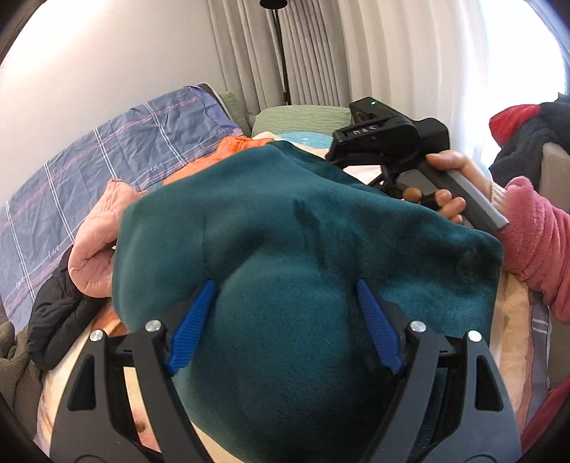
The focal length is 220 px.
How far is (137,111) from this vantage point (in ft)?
2.579

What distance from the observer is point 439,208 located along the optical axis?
5.88 inches

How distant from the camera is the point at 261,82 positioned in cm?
112.8

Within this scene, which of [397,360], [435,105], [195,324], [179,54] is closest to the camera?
[397,360]

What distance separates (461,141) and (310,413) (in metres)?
1.078

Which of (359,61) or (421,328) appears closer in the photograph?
(421,328)

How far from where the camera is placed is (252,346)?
8.7cm

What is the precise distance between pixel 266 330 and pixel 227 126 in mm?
1133

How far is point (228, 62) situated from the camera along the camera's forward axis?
3.786 feet

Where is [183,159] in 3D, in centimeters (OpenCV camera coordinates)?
(-46.2, -31.0, 89.1)

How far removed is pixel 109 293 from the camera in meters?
0.248

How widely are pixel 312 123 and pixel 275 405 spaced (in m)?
1.005

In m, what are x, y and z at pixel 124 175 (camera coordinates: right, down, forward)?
(-0.688, -0.224, 0.736)

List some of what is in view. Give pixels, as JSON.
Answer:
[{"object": "folded teal fleece", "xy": [306, 249]}]

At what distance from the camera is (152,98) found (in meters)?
0.919

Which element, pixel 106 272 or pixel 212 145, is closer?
pixel 106 272

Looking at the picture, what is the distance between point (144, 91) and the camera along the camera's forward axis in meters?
0.864

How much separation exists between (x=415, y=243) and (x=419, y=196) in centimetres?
6.9
